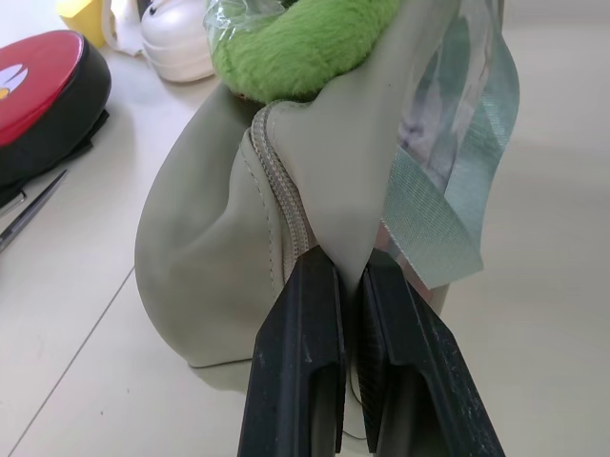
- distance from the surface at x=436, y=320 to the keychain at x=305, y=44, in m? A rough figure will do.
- They're about 0.07 m apart.
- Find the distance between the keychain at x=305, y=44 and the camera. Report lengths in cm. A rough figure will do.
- Maybe 10 cm.
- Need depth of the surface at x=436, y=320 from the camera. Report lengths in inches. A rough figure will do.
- It's roughly 3 in from the lens.
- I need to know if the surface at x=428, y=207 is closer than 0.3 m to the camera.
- yes
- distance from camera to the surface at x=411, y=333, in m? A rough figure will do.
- Somewhere near 0.06 m.
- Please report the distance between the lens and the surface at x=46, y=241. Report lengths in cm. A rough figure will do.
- I'd say 33 cm.
